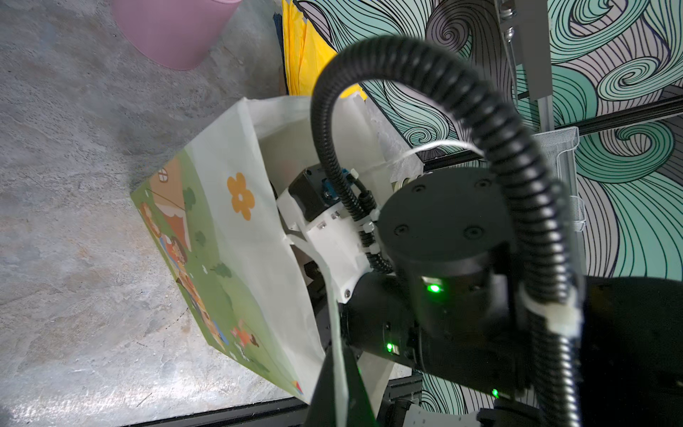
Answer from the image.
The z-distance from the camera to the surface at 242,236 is 14.6 centimetres.
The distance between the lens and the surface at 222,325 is 24.0 centimetres.
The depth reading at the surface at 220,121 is 12.2 centimetres.
